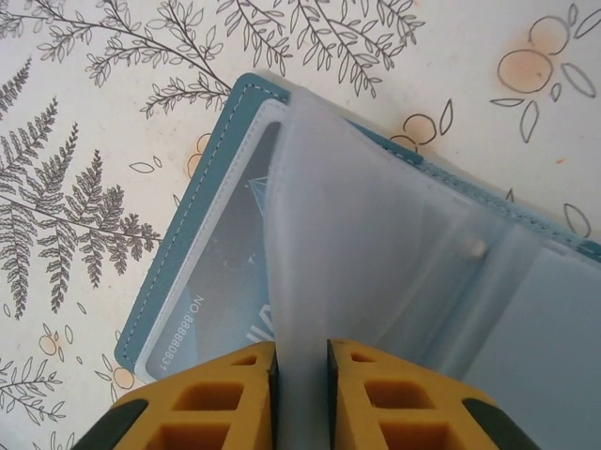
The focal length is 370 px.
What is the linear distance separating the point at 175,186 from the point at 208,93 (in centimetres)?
3.2

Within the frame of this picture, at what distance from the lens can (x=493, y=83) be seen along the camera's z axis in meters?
0.097

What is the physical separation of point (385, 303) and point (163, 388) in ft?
0.186

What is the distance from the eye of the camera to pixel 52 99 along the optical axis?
131mm

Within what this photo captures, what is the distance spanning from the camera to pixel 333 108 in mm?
108

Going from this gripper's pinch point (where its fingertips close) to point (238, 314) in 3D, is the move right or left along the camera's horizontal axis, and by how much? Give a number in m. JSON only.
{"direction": "left", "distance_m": 0.020}

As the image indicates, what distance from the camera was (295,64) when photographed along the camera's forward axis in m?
0.110

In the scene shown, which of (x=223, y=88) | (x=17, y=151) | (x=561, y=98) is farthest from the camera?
(x=17, y=151)

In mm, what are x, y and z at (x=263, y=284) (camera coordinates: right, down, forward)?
(-11, 18, 108)

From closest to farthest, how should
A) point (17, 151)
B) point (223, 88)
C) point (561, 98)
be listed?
point (561, 98) → point (223, 88) → point (17, 151)

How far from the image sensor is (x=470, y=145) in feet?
0.327

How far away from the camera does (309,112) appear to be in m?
0.106

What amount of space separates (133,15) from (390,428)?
138mm

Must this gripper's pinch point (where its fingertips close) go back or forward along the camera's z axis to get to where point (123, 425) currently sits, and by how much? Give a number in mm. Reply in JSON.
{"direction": "back", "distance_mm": 37}

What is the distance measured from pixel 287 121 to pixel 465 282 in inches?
2.54

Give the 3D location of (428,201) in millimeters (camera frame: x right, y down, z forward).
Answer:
(32, -6, 94)

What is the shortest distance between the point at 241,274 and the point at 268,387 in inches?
1.89

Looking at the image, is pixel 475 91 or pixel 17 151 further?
pixel 17 151

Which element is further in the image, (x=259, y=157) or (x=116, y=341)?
(x=116, y=341)

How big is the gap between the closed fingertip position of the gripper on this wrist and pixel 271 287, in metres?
0.021

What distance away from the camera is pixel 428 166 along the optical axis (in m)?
0.102

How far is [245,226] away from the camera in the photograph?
111mm

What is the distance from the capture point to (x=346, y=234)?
0.320 feet

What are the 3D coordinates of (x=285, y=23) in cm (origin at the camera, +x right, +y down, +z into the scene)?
(-0.5, -6.0, 11.0)

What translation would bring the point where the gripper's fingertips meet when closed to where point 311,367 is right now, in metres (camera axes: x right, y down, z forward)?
(0.002, 0.004, 0.005)

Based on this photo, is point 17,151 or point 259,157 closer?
point 259,157

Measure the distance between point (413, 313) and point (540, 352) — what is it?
0.031 metres
